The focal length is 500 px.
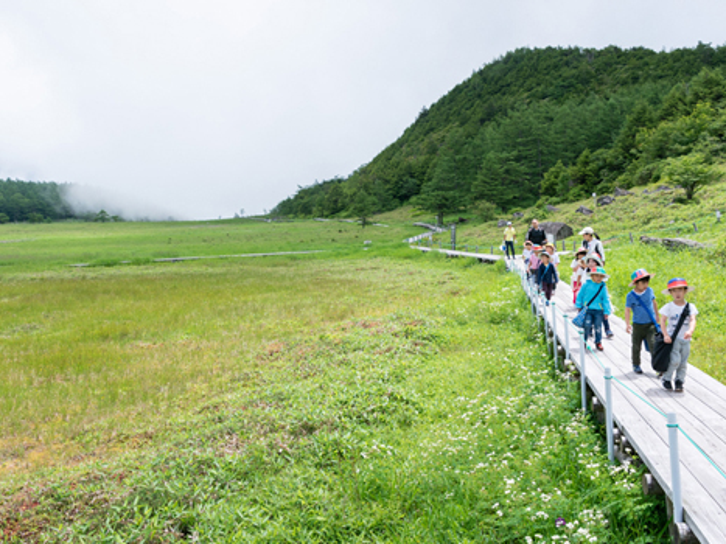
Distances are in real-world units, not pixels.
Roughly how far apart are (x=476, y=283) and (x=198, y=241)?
197 feet

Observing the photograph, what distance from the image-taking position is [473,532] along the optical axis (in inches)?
207

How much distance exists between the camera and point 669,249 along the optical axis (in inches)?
792

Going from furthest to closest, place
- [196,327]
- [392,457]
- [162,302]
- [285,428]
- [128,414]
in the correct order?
[162,302], [196,327], [128,414], [285,428], [392,457]

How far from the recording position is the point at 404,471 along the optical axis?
6653 millimetres

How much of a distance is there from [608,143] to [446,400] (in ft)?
258

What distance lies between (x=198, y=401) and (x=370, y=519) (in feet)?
20.4

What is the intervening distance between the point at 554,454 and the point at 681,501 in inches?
83.5

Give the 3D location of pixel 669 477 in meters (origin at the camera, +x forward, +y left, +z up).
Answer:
(4.74, -2.91, -1.96)

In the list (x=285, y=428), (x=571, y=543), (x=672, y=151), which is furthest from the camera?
(x=672, y=151)

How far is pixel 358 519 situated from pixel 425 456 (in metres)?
1.56

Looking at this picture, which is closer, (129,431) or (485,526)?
(485,526)

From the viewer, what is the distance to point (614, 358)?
8845mm

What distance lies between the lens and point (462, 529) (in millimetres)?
5330

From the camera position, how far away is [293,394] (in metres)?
10.3

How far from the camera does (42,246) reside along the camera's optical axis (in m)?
70.2

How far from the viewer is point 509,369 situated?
33.6 feet

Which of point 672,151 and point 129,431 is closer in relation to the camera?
point 129,431

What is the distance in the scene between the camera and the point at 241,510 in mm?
6214

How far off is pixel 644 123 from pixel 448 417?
228 ft

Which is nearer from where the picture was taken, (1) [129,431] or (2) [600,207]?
(1) [129,431]

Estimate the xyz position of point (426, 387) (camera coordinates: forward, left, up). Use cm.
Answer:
(1006, -128, -233)

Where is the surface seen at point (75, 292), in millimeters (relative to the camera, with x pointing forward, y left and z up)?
(28752, 16476, -1209)
